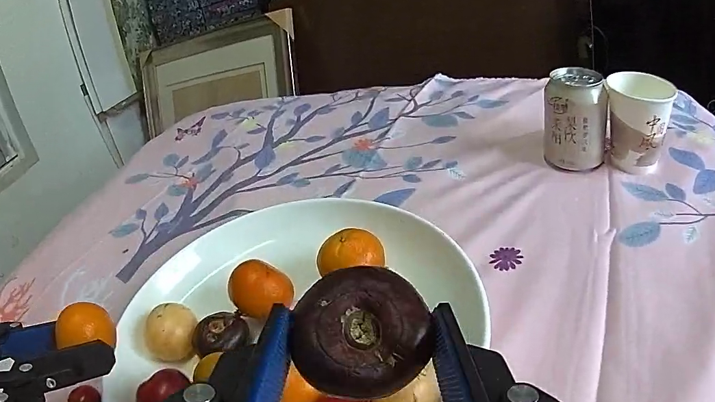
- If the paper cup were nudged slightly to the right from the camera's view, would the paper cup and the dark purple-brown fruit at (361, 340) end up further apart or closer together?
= further apart
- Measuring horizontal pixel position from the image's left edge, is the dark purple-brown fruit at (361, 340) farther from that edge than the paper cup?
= no
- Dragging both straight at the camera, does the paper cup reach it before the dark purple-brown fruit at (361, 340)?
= no
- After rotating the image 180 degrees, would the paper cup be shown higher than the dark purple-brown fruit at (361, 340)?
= no
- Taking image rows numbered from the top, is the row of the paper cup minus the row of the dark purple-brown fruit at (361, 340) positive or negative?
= negative
